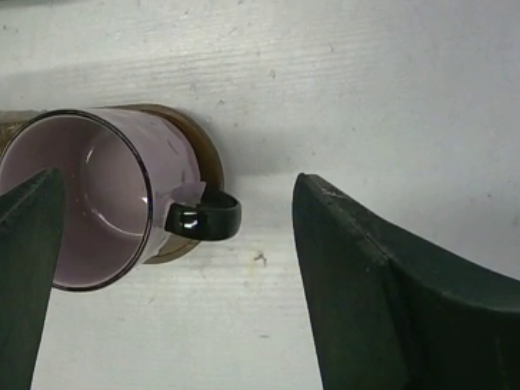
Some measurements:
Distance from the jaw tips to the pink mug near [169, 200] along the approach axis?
About 6.0 cm.
